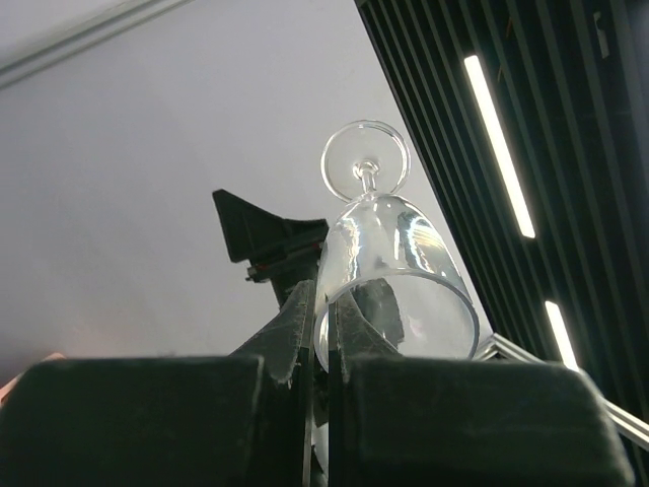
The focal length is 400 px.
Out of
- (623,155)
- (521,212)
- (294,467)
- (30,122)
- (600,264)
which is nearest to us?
(294,467)

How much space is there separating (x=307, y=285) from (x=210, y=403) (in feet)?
0.350

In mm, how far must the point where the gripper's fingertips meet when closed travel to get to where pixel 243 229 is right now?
264

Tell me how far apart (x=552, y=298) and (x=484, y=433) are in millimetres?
3091

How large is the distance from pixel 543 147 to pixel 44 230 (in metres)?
2.326

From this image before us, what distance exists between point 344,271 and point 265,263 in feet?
0.929

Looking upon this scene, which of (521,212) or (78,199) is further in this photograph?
(521,212)

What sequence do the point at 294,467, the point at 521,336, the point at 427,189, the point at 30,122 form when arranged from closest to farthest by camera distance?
the point at 294,467
the point at 30,122
the point at 427,189
the point at 521,336

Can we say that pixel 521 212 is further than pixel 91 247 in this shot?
Yes

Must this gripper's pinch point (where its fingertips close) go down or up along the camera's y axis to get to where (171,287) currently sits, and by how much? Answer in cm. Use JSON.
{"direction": "down", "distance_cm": 6.9}

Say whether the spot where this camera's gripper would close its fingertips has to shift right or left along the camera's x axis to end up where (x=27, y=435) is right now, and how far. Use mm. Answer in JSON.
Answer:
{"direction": "left", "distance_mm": 21}

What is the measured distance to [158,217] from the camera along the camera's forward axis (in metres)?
0.766

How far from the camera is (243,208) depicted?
1.324 feet

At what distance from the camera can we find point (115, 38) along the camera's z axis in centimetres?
68.6

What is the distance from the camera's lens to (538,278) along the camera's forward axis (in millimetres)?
2697

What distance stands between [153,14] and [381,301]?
757mm

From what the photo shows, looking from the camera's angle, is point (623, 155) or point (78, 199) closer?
point (78, 199)

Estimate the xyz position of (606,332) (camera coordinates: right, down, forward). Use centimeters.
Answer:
(169.7, 52.5, 235.9)

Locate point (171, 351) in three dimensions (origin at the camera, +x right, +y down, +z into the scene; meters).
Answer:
(-0.319, 0.222, 0.824)

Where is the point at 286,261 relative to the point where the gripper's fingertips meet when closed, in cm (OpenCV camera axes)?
(-3.7, 0.0, 25.9)

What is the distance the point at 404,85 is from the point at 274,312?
104.93 inches

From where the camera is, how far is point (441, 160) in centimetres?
310.9

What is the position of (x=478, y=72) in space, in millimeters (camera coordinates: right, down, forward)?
(876, -984, 2249)

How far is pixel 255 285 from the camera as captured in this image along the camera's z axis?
851 mm

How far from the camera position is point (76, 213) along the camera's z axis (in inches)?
28.45

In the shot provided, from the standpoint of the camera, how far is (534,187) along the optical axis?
7.851ft

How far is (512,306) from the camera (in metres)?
3.194
